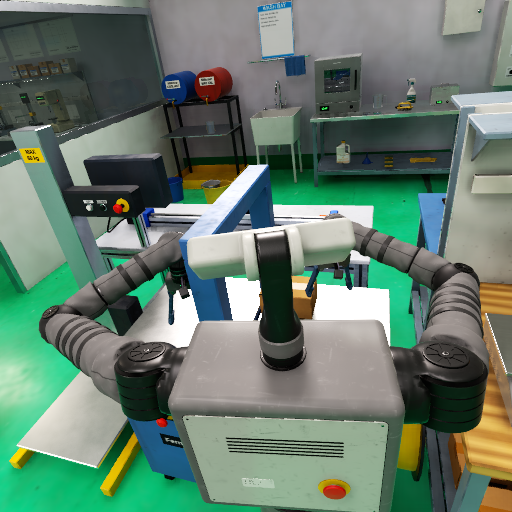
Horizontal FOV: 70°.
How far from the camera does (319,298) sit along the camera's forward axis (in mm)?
1483

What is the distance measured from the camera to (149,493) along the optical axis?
166.2 cm

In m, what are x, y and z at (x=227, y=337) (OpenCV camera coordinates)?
(-0.046, 0.132, 0.591)

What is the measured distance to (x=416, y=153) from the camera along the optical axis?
15.348 ft

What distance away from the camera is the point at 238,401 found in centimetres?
48.6

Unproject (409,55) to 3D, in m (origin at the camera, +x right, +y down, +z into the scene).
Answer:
(1.788, -2.336, 4.265)

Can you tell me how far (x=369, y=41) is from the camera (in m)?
4.304

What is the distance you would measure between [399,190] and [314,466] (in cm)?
420.4

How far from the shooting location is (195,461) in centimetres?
56.0

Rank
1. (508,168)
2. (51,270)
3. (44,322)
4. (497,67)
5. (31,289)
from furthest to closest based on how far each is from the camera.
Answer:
(497,67), (51,270), (31,289), (508,168), (44,322)

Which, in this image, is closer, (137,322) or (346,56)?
(137,322)

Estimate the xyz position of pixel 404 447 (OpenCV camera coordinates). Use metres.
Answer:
(0.498, 0.642, 1.228)

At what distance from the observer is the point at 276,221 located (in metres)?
1.926

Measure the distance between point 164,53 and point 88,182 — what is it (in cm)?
235.7

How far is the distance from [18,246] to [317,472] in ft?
11.300

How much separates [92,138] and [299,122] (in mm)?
2525

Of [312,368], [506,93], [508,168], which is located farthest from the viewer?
[506,93]

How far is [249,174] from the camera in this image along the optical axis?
1265 millimetres

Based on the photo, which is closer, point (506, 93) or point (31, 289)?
point (506, 93)

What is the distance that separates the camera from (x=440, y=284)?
844mm

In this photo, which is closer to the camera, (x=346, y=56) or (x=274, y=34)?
(x=346, y=56)

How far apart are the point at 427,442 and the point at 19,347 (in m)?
2.667

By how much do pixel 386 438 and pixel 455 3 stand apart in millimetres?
4776
